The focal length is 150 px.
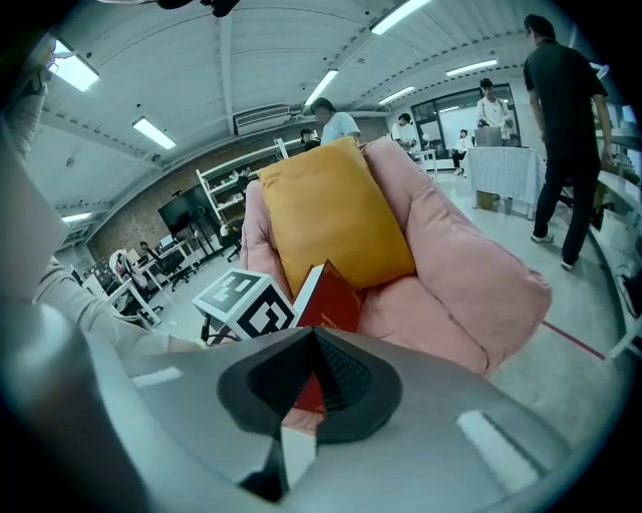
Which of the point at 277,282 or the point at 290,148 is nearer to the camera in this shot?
the point at 277,282

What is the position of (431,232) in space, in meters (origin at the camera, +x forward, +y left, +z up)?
(0.323, -0.279, 0.054)

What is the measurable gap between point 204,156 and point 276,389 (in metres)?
4.789

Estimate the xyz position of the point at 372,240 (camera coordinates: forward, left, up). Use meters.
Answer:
(0.382, -0.140, 0.036)

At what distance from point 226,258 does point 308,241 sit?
11.043 ft

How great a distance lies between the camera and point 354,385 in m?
0.064

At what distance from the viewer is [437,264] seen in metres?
0.294

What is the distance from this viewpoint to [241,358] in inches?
2.43

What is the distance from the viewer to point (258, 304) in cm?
14.0

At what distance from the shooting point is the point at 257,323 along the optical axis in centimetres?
13.5

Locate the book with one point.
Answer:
(330, 296)

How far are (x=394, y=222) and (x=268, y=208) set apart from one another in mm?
395

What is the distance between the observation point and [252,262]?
0.420m

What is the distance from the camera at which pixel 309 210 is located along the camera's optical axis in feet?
1.349

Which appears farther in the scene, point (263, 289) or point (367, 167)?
point (367, 167)

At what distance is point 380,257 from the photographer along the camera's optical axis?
0.383 metres

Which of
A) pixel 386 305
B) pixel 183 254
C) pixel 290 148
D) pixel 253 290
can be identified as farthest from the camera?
pixel 290 148

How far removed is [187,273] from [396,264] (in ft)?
13.882
